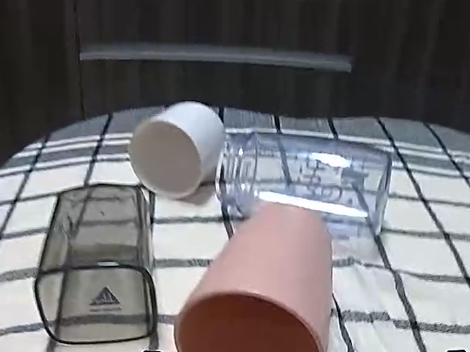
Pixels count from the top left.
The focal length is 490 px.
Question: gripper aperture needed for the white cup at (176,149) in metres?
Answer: 0.08 m

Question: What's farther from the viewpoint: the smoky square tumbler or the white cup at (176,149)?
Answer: the white cup

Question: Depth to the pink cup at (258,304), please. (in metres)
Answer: 0.22 m

